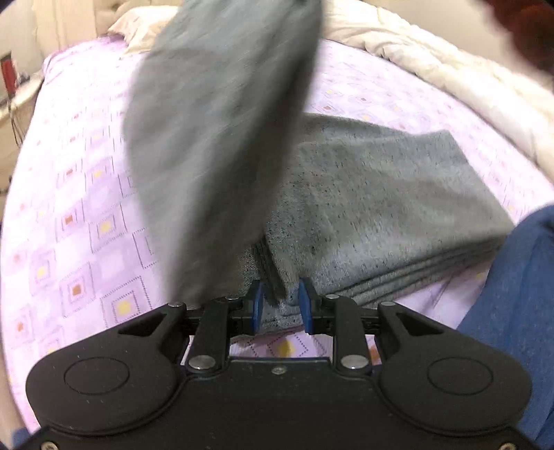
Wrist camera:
- What is the depth value of pixel column 169, row 410?
- Roughly 4.2 centimeters.
- What's the camera depth reading for pixel column 77, row 132?
- 29.5 centimeters, roughly.
- Depth of pixel column 387, row 66 from the viewer?
- Around 63.4 centimeters.
- Taking depth into account, what's the distance between pixel column 169, row 410 and pixel column 449, row 377?
- About 6.6 centimeters, straight-line.
- Estimate the distance between the camera and pixel column 449, row 377.
- 4.6 centimeters from the camera.
- Give me the depth of pixel column 99, row 160.
- Around 25.4 centimeters.
- Can you tell how far pixel column 122, row 248 is from the camera?
- Maybe 19.0 centimeters.
